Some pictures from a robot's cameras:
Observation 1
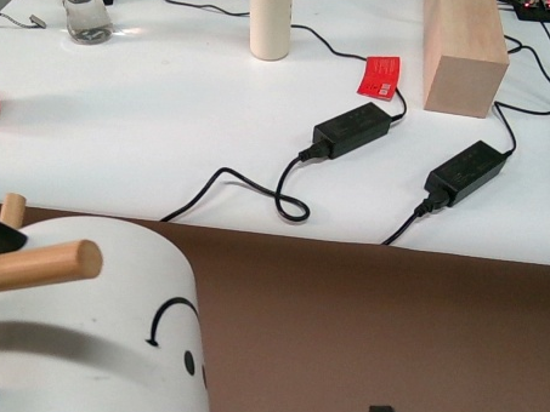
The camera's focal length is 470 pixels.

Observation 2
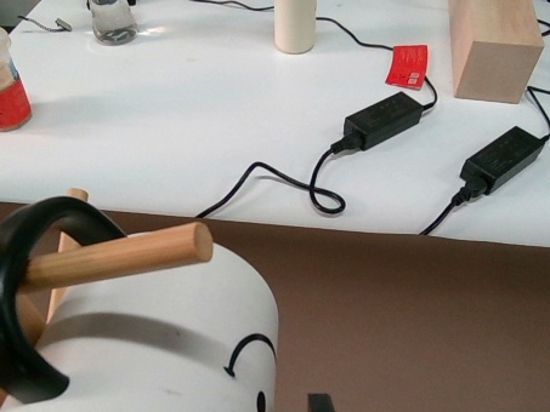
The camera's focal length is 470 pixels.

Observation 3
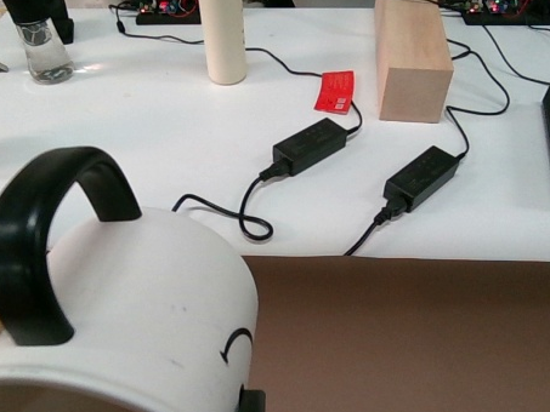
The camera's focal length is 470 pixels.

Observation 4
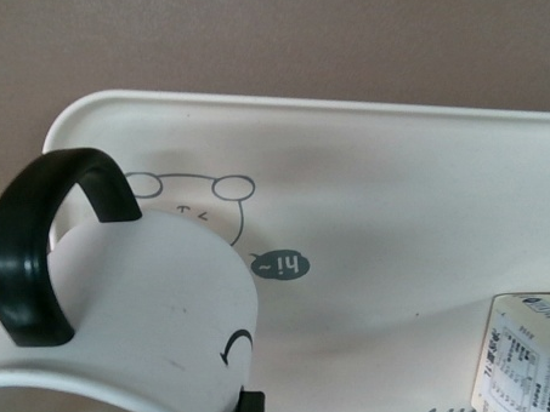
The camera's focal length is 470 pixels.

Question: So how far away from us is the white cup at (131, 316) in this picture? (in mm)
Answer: 126 mm

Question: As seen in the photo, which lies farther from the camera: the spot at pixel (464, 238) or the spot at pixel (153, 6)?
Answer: the spot at pixel (464, 238)

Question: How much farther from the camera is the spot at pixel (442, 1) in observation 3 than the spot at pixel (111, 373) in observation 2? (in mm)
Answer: 946 mm

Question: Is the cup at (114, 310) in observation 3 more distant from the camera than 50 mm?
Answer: yes

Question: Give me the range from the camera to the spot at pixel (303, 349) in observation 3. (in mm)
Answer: 472 mm

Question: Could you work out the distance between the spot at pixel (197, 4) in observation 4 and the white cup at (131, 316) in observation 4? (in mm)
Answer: 131 mm

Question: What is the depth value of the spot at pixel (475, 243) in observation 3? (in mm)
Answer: 583 mm

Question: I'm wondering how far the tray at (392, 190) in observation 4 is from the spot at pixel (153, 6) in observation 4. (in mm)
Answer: 129 mm

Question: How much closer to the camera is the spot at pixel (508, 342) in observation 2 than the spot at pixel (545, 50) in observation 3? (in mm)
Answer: 473 mm

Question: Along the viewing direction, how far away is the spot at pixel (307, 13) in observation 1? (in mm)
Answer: 936 mm

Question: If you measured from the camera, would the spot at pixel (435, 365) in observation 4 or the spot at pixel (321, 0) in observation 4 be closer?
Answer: the spot at pixel (321, 0) in observation 4

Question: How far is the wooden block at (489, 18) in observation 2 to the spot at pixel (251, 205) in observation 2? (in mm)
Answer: 454 mm

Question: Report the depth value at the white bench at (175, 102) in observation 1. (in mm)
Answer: 724 mm

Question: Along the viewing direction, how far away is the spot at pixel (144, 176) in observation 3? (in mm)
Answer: 667 mm

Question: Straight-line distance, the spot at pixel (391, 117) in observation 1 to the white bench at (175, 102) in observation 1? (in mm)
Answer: 321 mm

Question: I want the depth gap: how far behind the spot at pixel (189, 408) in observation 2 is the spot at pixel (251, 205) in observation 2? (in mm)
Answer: 451 mm

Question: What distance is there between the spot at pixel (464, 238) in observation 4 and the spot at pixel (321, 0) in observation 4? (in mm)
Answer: 128 mm

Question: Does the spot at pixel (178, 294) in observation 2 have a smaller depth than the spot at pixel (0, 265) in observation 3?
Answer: no

